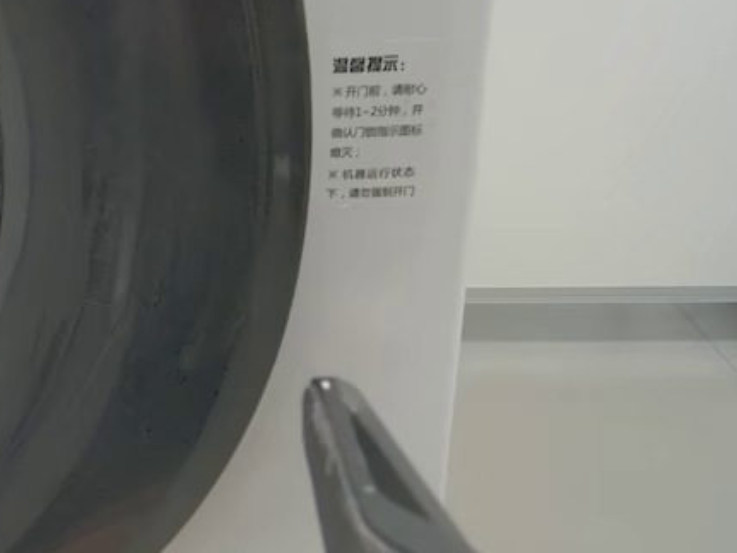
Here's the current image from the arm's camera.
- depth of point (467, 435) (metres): 0.89
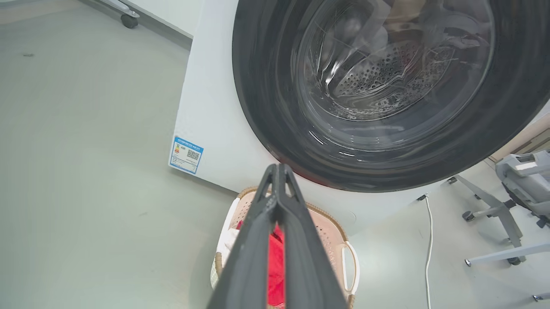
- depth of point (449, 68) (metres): 0.33
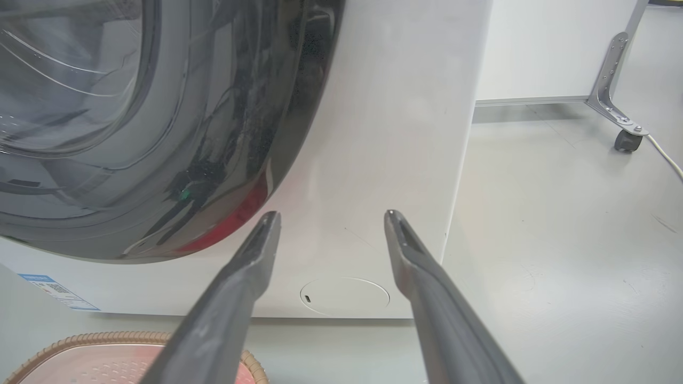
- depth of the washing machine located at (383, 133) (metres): 0.19
